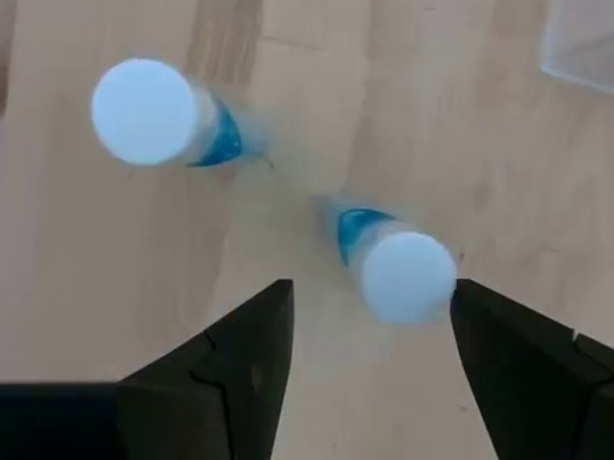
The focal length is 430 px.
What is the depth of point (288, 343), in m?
0.10
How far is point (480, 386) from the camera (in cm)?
8.9
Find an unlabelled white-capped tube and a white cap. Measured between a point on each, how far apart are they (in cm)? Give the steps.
Unlabelled white-capped tube: pixel (164, 122), depth ≈ 9.0 cm
White cap: pixel (144, 98), depth ≈ 8.9 cm
Offset across the image ≈ 0.6 cm
Depth offset = 9.0 − 8.9 = 0.1 cm
Distance = √(offset across the image² + depth offset²) = √(0.6² + 0.1²) = 0.6 cm
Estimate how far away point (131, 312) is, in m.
0.19
